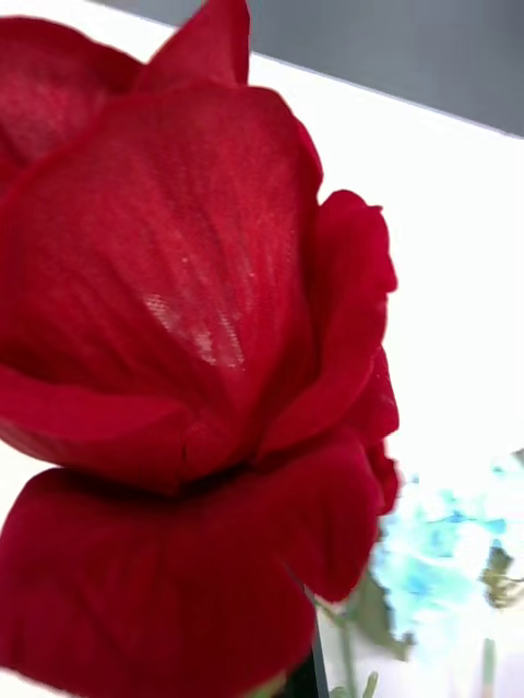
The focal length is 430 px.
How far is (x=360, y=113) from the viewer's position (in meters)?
0.37

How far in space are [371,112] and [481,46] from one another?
0.17 m

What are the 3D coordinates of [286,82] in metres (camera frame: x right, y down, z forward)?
(0.023, -0.226, 0.358)

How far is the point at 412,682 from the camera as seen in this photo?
0.31 metres

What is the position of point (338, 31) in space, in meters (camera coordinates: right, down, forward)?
(0.073, -0.293, 0.389)

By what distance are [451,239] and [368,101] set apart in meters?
0.14

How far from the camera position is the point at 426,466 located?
1.101 feet

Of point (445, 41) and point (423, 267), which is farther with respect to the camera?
point (445, 41)

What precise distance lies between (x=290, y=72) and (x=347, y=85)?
53 millimetres

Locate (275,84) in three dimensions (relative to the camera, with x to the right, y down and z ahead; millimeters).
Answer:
(13, -222, 355)

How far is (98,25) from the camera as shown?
323 mm

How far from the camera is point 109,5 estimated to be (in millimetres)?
333

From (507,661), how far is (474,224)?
1.183ft

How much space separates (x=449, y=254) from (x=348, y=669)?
33.3cm

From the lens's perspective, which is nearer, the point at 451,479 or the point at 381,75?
the point at 451,479

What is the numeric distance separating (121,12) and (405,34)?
0.868ft

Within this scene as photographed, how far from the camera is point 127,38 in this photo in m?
0.33

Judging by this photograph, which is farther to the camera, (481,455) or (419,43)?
(419,43)

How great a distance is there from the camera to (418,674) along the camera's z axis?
1.011ft

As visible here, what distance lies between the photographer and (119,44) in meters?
0.33

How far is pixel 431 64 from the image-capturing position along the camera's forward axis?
0.41 meters
